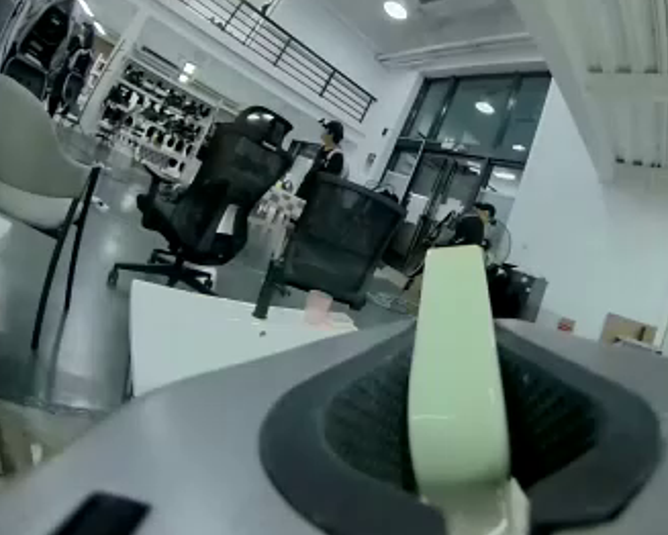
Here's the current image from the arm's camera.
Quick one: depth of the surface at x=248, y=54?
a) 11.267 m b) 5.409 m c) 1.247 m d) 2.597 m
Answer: b) 5.409 m
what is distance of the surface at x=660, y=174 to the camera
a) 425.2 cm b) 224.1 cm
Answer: b) 224.1 cm
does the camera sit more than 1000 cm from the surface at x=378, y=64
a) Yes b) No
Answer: b) No
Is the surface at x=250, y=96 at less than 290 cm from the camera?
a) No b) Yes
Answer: a) No
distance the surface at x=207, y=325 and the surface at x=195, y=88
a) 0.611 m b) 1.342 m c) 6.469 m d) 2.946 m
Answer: c) 6.469 m
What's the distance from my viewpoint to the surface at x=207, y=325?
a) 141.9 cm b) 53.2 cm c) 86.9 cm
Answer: c) 86.9 cm
